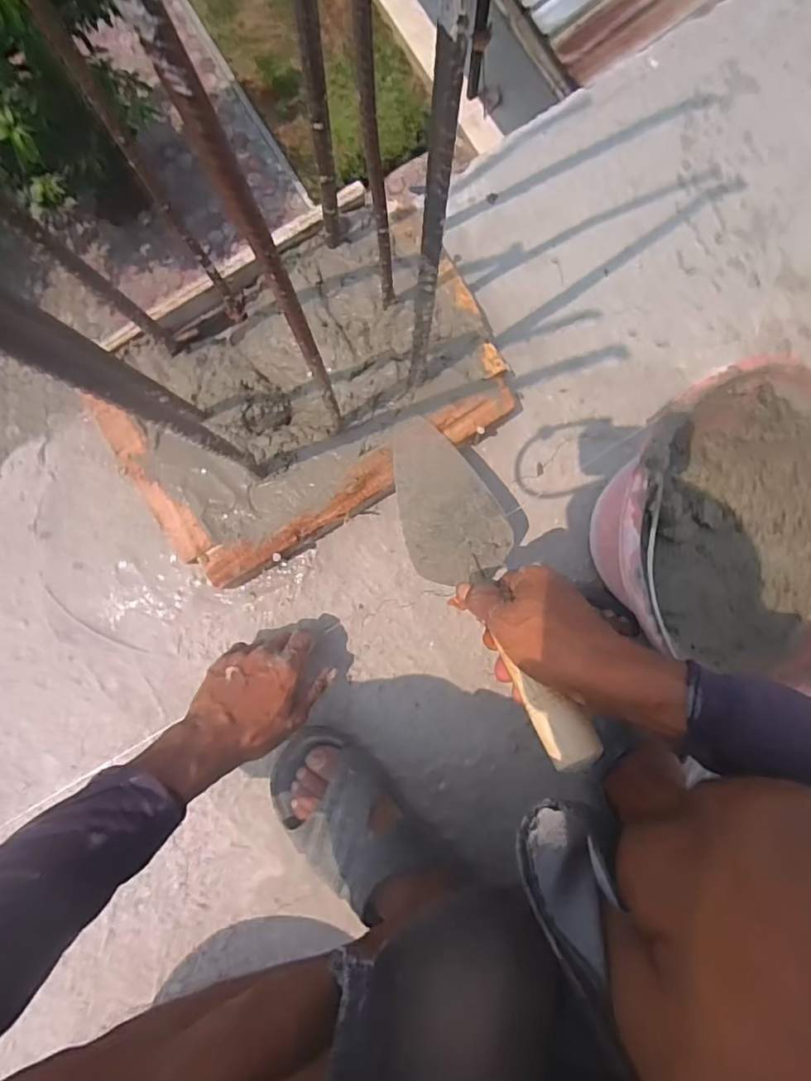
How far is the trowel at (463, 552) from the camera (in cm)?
43.0
